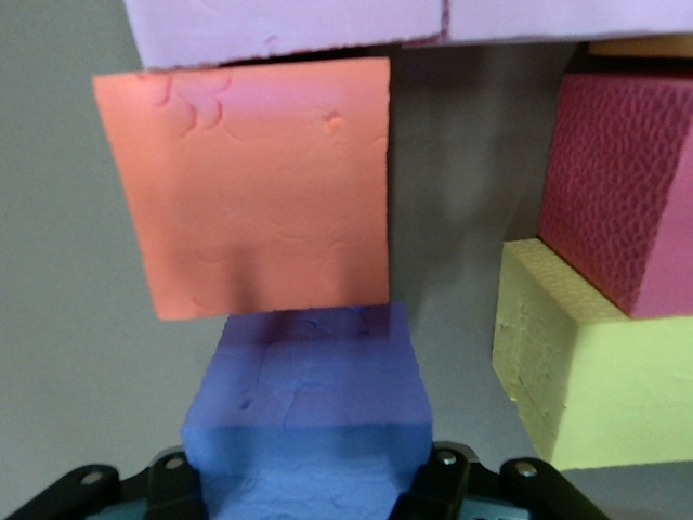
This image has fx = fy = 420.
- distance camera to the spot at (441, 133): 15.0 cm.
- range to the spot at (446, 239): 17.0 cm.
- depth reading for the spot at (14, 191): 15.3 cm.
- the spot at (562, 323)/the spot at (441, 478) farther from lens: The spot at (562, 323).
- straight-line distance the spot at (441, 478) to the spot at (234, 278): 7.1 cm.
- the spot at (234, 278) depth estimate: 10.3 cm.
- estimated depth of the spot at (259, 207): 9.5 cm.
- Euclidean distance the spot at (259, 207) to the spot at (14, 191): 11.9 cm.
